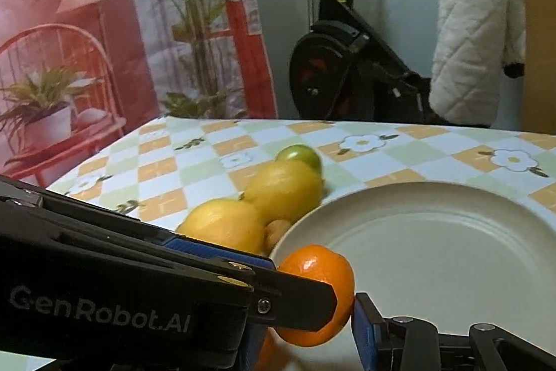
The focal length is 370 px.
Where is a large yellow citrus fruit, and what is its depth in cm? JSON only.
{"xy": [232, 224], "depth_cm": 24.8}
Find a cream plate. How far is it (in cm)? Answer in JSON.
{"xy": [455, 258], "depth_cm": 24.3}
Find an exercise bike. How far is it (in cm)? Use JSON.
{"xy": [347, 74], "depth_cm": 122.5}
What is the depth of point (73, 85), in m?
0.819
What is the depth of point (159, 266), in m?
0.067
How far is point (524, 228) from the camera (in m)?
0.232
